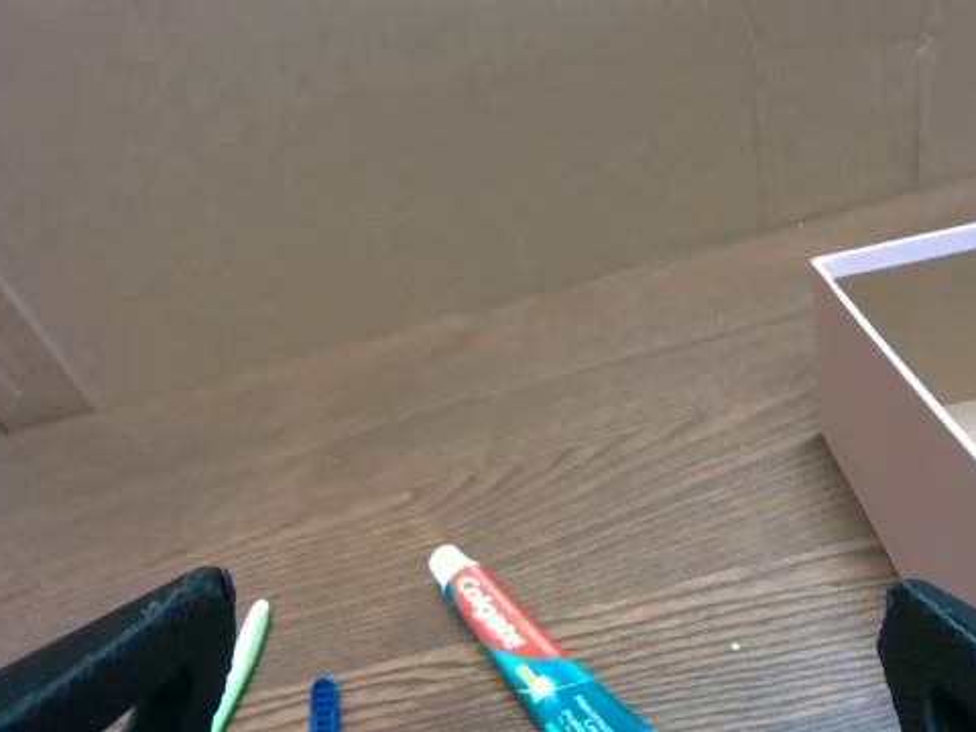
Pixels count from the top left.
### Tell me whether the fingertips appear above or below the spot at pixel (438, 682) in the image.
above

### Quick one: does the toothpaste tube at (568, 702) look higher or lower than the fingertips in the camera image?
lower

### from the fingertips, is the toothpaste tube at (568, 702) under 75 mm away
no

